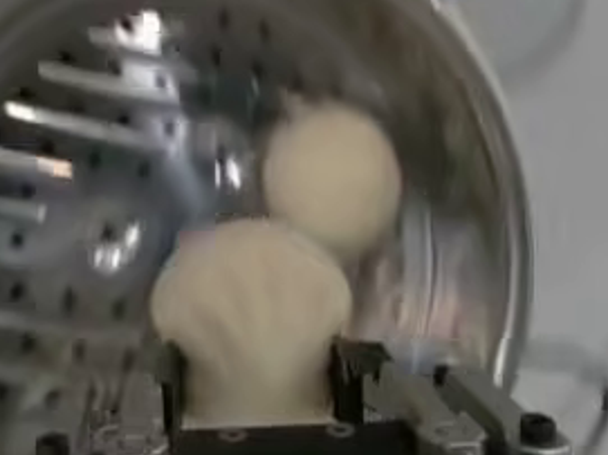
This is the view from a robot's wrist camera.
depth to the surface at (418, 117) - 39.7 cm
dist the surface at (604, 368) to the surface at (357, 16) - 47.0 cm
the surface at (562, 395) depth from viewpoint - 70.3 cm
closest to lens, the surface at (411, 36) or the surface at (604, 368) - the surface at (411, 36)
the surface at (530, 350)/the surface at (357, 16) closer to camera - the surface at (357, 16)
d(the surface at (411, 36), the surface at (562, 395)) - 44.7 cm
